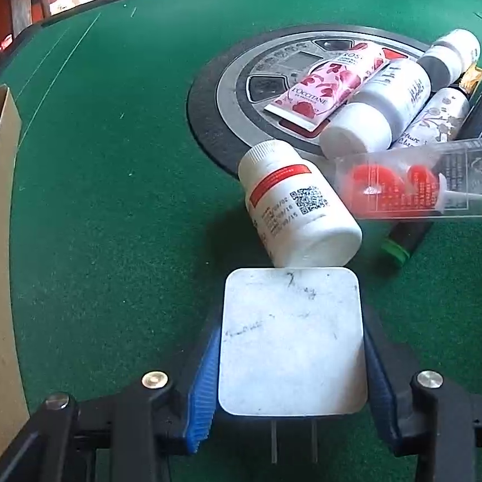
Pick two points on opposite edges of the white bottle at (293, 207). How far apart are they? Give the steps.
Physical size ~ 3.1 cm
Edges: (256, 227), (332, 188)
Size in the image = sqrt((332 - 256)**2 + (227 - 188)**2) = 85 px
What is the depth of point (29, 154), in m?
0.19
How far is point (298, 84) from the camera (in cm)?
20.2
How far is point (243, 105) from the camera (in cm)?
20.4
